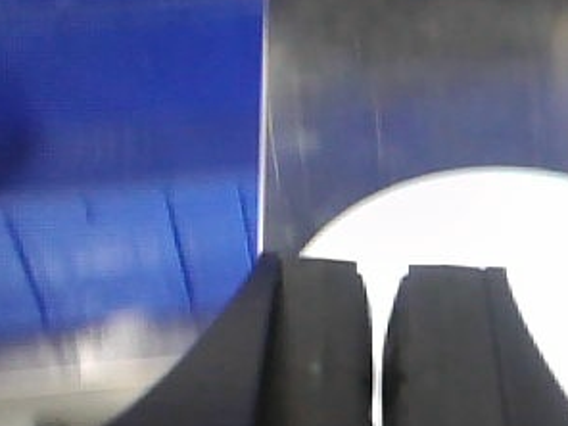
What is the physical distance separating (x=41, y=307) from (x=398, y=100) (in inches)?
22.88

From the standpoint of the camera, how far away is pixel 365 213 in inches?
16.27

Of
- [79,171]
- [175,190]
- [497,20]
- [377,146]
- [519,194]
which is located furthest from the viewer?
[79,171]

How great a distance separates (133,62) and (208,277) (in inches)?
14.56

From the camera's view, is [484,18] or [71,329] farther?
[71,329]

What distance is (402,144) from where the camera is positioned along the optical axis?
0.479 meters

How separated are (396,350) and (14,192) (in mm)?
1139

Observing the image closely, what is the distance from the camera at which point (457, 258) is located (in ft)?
1.341

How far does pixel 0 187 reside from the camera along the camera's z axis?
47.14 inches

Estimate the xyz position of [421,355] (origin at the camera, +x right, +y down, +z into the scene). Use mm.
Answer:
(14, 14, 97)

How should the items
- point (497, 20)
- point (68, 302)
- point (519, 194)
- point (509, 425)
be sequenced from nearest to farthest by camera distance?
point (509, 425) → point (519, 194) → point (497, 20) → point (68, 302)

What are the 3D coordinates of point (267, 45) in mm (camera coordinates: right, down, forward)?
(-10, -100, 555)

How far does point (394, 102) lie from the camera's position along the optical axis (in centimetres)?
50.5

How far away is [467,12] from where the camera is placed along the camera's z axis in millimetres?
560

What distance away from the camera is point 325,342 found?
0.337 ft

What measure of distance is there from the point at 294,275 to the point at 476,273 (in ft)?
0.070

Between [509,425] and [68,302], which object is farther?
[68,302]

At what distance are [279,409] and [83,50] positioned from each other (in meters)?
1.151

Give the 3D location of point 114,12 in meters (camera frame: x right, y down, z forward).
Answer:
(-0.208, -0.245, 1.153)

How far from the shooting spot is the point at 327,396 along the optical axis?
0.312 ft

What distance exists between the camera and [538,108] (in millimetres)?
489

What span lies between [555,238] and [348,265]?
319 mm

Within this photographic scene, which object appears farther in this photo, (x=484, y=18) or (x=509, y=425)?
(x=484, y=18)
